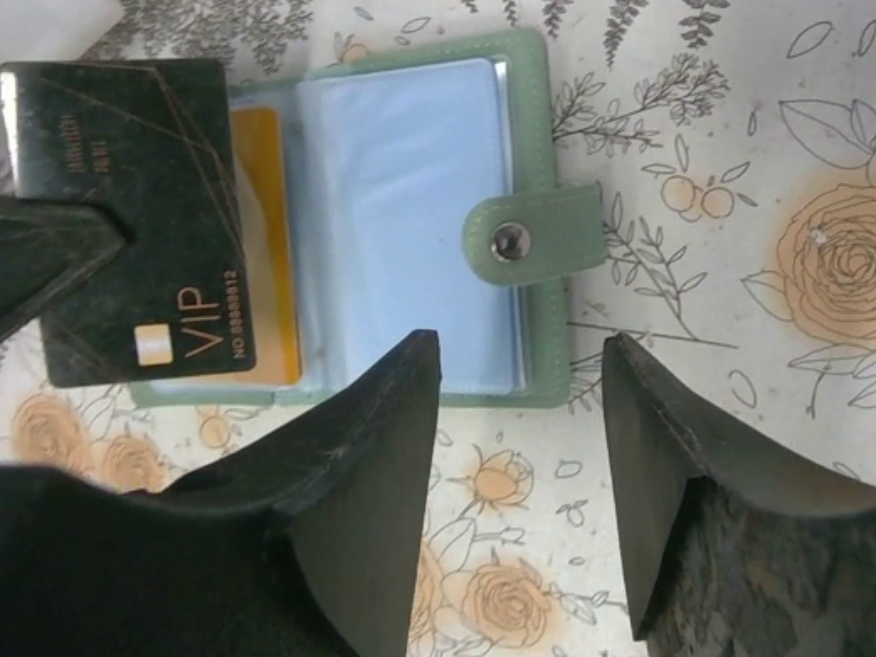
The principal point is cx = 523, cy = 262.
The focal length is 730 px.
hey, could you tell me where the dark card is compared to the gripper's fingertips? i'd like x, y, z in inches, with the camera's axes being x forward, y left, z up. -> (1.5, 4.1, 2.1)
